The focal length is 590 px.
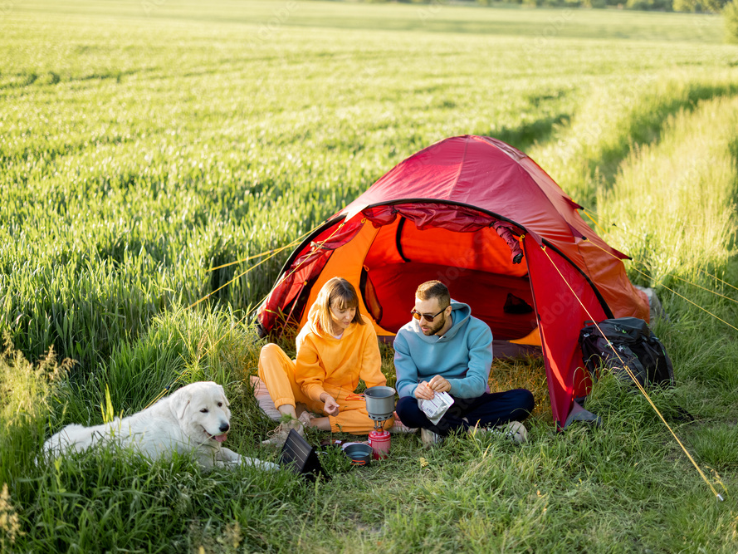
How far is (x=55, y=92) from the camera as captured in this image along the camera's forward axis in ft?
52.0

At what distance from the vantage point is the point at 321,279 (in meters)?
5.59

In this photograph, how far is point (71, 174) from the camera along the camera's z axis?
8561 millimetres

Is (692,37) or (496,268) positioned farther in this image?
(692,37)

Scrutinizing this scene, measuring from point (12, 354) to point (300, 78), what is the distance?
70.5ft

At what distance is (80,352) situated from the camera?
165 inches

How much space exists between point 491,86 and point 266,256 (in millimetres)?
18665

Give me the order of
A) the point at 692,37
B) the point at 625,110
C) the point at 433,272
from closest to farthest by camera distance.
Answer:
the point at 433,272, the point at 625,110, the point at 692,37

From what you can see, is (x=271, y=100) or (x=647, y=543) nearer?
(x=647, y=543)

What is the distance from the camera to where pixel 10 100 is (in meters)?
13.7

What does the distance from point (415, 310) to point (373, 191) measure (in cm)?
179

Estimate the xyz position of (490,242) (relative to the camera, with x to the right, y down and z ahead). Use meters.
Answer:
(1.41, -0.41, 6.88)

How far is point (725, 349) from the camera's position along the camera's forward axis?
16.7ft

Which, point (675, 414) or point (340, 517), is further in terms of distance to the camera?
point (675, 414)

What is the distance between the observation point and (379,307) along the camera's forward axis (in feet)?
19.7

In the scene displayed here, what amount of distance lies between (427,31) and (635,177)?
48104 millimetres

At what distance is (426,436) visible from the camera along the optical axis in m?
3.97

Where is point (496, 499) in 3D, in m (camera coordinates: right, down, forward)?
(0.70, 1.22, 3.24)

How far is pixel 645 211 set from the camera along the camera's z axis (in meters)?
7.67

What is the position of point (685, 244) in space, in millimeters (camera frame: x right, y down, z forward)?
(3549, -363, 6583)

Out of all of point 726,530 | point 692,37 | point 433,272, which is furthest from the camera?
point 692,37

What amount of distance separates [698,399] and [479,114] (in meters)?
12.9

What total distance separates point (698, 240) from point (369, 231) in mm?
3746
